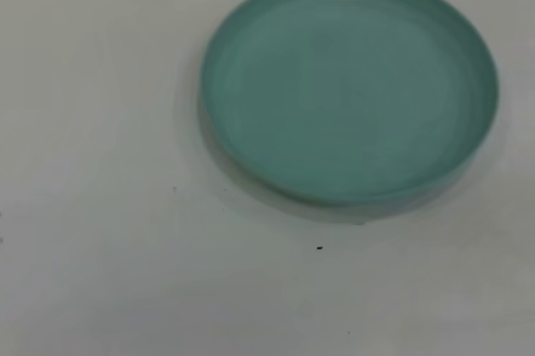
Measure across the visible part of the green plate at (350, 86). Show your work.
True span ≈ 20.3 cm
Edges: (201, 88), (498, 88)
Span in pixels = 498 - 201 = 297 px
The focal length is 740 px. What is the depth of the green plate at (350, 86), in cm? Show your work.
Distance from the camera = focal length * true span / span in pixels = 740 * 20.3 / 297 = 50.6 cm
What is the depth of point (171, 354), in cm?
44.7
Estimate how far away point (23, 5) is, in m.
0.58
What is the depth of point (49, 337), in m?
0.46
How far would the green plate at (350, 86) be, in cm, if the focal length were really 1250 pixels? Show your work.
Distance from the camera = focal length * true span / span in pixels = 1250 * 20.3 / 297 = 85.4 cm
